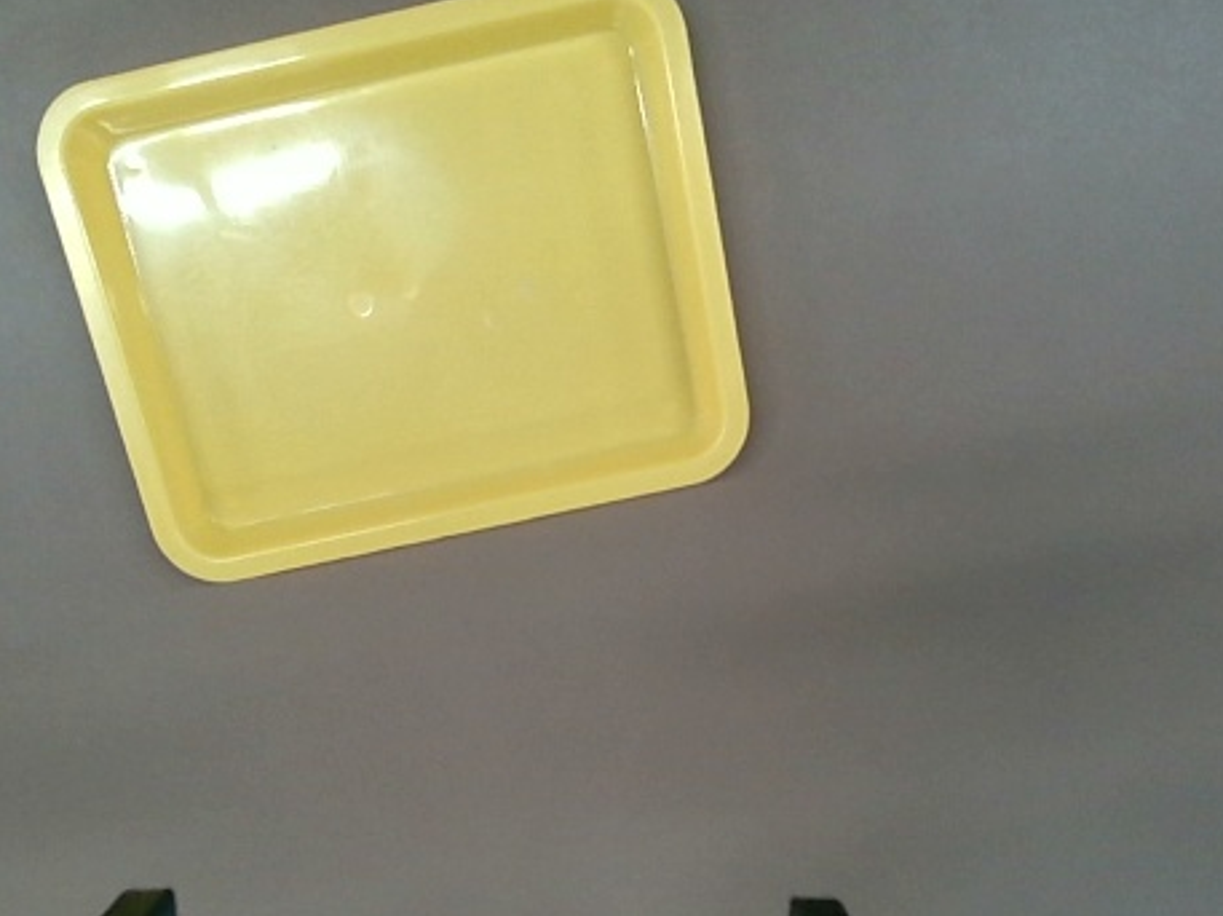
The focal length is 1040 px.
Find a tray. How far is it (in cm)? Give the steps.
Position in the image: (397, 261)
Opposite edges: (94, 347), (713, 209)
Apparent size = √((713 − 94)² + (347 − 209)²) = 634 px
Actual size ≈ 33.4 cm
Distance from the camera = focal length × actual size / apparent size = 1040 × 33.4 / 634 = 54.8 cm
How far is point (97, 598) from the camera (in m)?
0.61
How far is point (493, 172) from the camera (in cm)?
55.3
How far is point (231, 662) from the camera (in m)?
0.62
